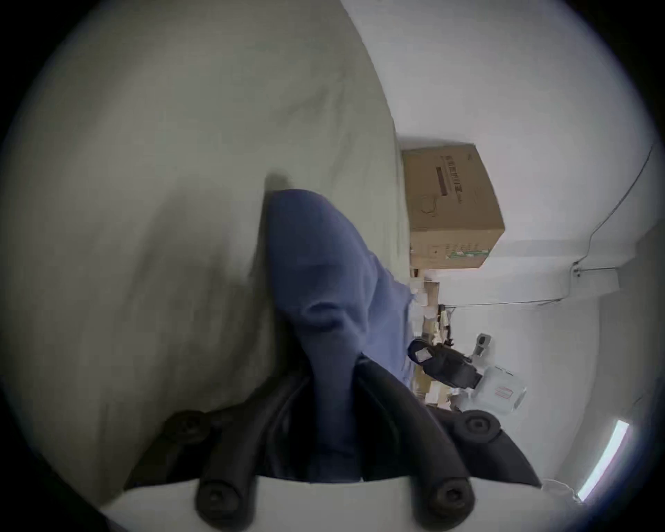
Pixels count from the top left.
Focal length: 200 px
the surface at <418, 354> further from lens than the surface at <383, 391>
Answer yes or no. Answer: Yes.
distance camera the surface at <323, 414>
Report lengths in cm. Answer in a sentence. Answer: Its depth is about 6.9 cm.
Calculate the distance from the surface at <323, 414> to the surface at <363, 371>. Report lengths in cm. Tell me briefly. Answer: Close to 2.6 cm.
